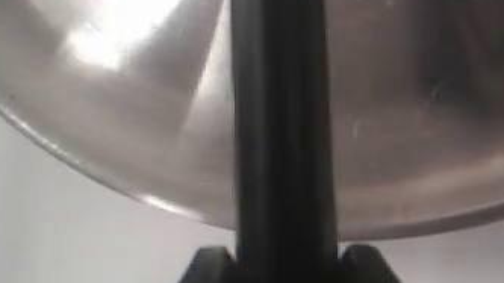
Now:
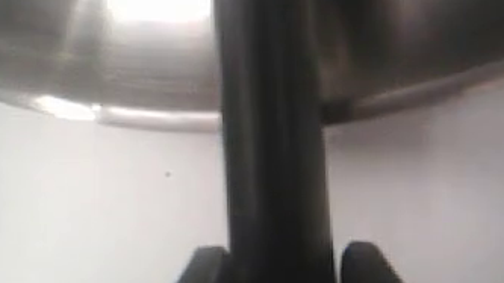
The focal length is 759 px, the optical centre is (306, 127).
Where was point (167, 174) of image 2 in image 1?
hidden
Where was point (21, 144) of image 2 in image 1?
[168, 240]
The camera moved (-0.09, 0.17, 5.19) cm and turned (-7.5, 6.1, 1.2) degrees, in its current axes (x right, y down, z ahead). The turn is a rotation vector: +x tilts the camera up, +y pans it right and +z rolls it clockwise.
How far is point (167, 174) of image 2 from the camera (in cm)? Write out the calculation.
Same point in image 1: hidden, so can't triangulate
Estimated depth ≈ 15.5 cm
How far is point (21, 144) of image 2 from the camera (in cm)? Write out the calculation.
Same point in image 1: (168, 240)
Lens distortion: small
With the camera's turn undone = (168, 240) rotated by (7.5, -6.1, -1.2) degrees = (86, 145)
Parallax in x = 86 − 21 = 65 px
Pixels from centre = 86 − 306 = -220 px
Depth = (focal length × move right − pixels from centre × move ahead) ÷ parallax = (759 × (-0.09) − (-220) × 5.19) ÷ 65 = (-68.31 − (-1141.8)) ÷ 65 = 1073.49 ÷ 65 = 16.5 cm
